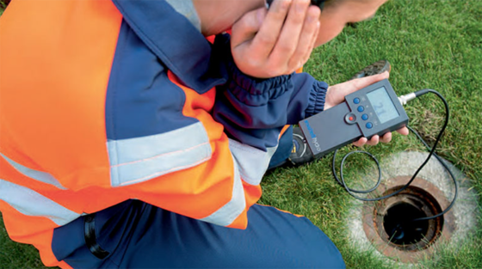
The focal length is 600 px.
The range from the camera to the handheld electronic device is 4 ft.
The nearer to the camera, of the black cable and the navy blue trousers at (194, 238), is the navy blue trousers.
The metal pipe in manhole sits 5 ft from the camera.
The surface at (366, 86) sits 4 ft from the camera.
